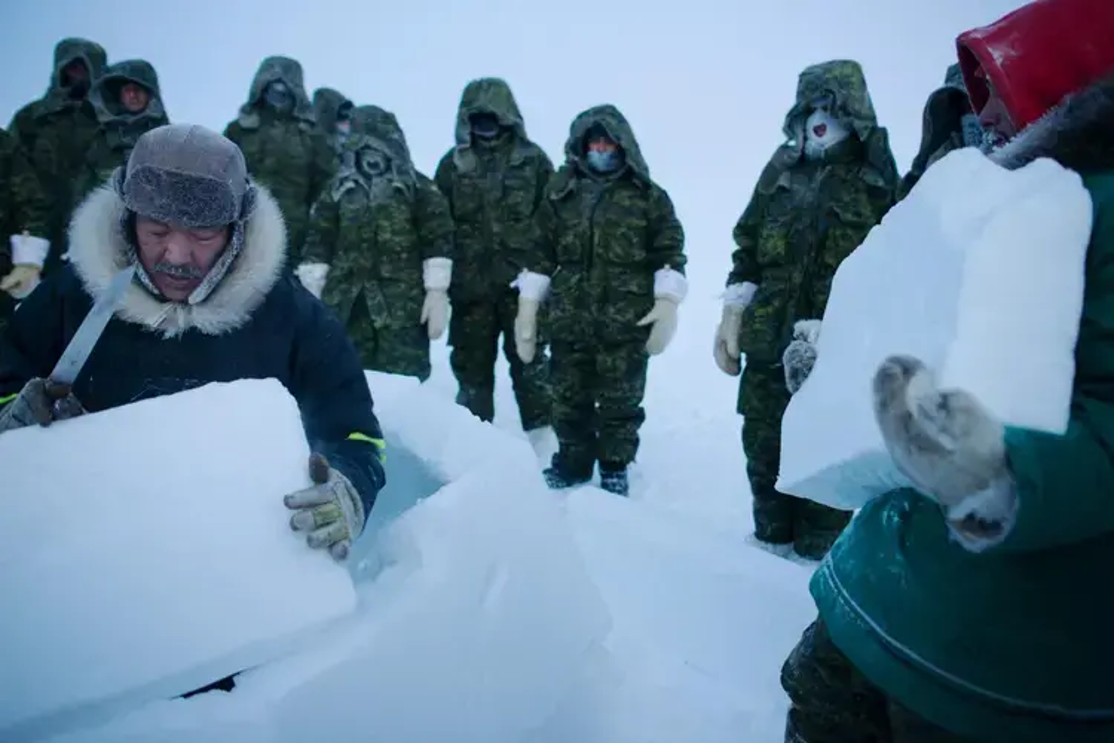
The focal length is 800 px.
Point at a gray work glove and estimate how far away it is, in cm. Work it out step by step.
Position in the image: (946, 449)
Endpoints: (886, 360), (1004, 535)
Size in pixels = √((1004 − 886)² + (535 − 360)²) = 211 px
True size ≈ 23.0 cm
Depth = focal length × true size ÷ size in pixels = 800 × 23.0 ÷ 211 = 87.2 cm
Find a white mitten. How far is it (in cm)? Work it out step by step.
Position in the image: (733, 326)
Endpoints: (724, 372), (740, 284)
Size in pixels = √((740 − 724)² + (372 − 284)²) = 89 px
True size ≈ 36.0 cm
Depth = focal length × true size ÷ size in pixels = 800 × 36.0 ÷ 89 = 323.6 cm
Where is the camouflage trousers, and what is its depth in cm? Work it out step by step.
Position in the image: (765, 465)
Endpoints: (747, 363), (807, 556)
Size in pixels = √((807 − 747)² + (556 − 363)²) = 202 px
True size ≈ 75.6 cm
Depth = focal length × true size ÷ size in pixels = 800 × 75.6 ÷ 202 = 299.4 cm
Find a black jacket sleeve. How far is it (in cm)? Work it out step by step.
Position in the image: (334, 398)
Endpoints: (290, 280), (370, 511)
Size in pixels = √((370 − 290)² + (511 − 280)²) = 244 px
True size ≈ 55.2 cm
Depth = focal length × true size ÷ size in pixels = 800 × 55.2 ÷ 244 = 181.0 cm
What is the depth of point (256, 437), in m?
1.362
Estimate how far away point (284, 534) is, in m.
1.326
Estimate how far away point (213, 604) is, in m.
1.242
